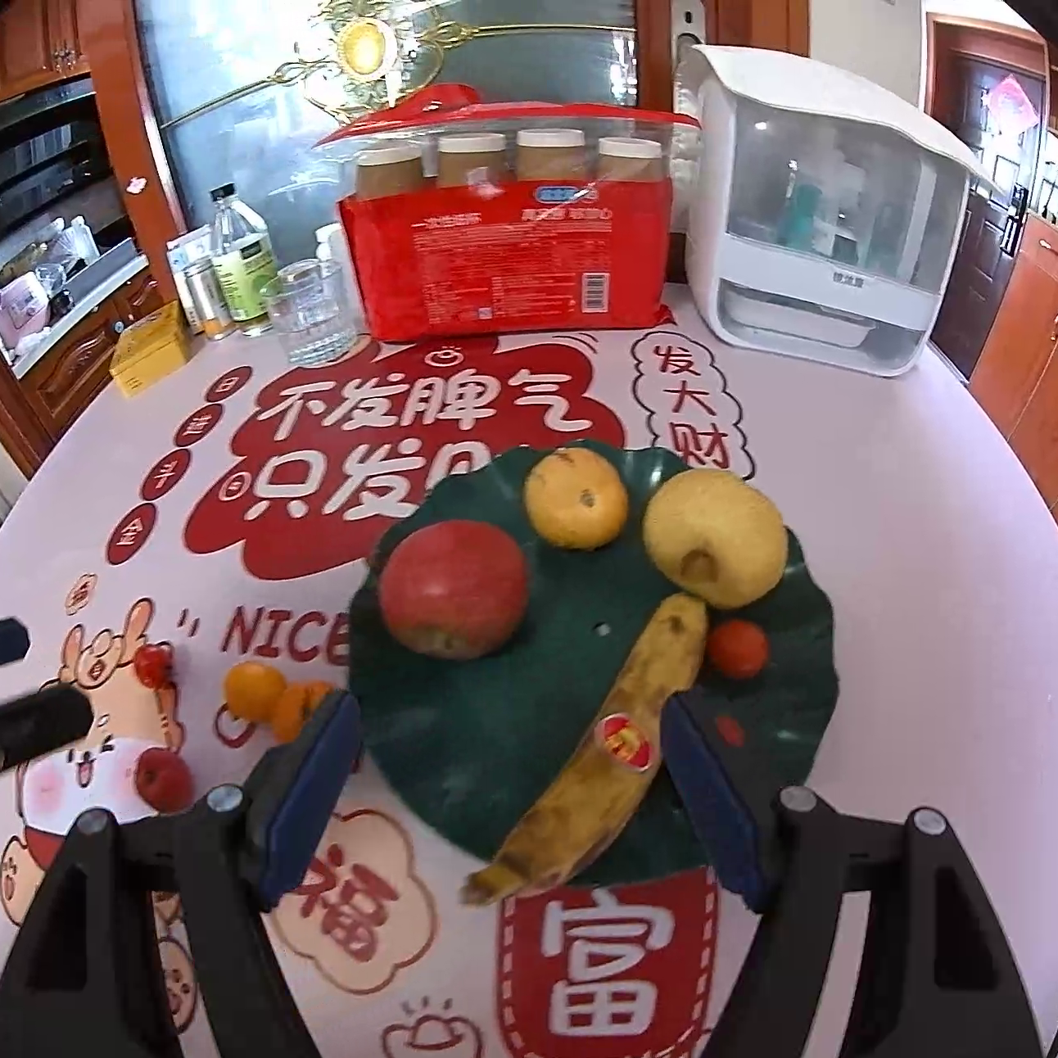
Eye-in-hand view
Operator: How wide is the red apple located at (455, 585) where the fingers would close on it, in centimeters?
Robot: Just about 6.6cm.
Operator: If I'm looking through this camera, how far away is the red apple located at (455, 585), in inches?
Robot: 7.9in.
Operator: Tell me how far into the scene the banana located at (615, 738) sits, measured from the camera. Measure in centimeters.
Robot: That's 17.9cm.
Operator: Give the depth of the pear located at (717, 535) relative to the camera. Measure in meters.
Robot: 0.207m from the camera.
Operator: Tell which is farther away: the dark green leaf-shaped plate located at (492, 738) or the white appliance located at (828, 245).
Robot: The white appliance is the farther one.
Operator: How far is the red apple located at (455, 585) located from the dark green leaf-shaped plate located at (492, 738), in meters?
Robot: 0.072m or so.
